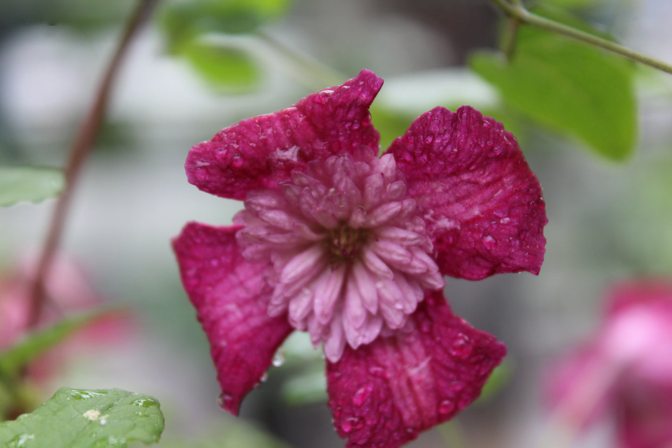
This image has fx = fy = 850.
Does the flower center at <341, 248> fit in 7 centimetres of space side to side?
Yes
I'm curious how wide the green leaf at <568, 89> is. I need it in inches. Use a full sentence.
The real-world width of the green leaf at <568, 89> is close to 0.8 inches.
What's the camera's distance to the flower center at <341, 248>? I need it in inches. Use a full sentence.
The camera is separated from the flower center at <341, 248> by 4.9 inches.
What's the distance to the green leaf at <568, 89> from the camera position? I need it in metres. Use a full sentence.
The camera sees the green leaf at <568, 89> at a depth of 0.155 metres.
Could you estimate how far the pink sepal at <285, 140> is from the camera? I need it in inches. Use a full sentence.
The range from the camera to the pink sepal at <285, 140> is 4.4 inches.
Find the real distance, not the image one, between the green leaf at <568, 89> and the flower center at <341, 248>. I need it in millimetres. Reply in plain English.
Straight-line distance, the green leaf at <568, 89> to the flower center at <341, 248>: 60 millimetres.
